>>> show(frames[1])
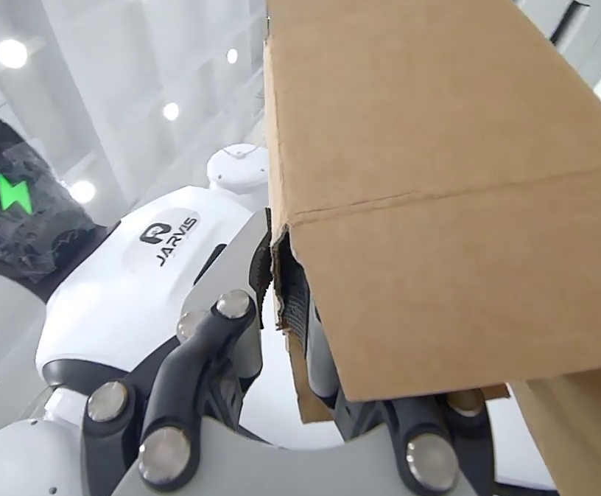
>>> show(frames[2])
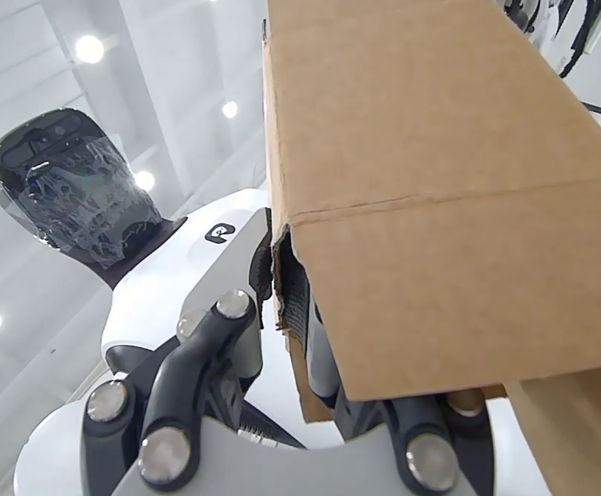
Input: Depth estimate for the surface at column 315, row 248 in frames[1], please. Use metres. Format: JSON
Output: {"estimate_m": 0.08}
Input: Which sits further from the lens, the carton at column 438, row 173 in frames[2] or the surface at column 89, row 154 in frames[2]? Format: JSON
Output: {"estimate": "surface at column 89, row 154 in frames[2]"}
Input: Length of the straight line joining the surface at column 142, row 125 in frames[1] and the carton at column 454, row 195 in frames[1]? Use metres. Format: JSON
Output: {"estimate_m": 5.15}
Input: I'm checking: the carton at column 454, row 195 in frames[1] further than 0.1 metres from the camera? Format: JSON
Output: {"estimate": false}
